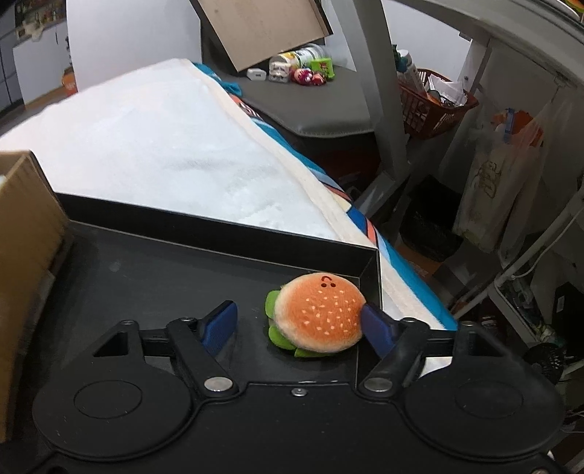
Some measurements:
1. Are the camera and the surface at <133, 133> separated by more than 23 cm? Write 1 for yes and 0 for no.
1
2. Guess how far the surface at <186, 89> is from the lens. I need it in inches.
I'd say 14.9 in.
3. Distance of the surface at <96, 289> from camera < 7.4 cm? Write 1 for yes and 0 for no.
0
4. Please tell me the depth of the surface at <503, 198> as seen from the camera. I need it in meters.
The surface at <503, 198> sits about 0.361 m away.
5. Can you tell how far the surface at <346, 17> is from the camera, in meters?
0.215 m.
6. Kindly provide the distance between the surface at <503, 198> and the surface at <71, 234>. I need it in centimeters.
Around 57.5 cm, point to point.
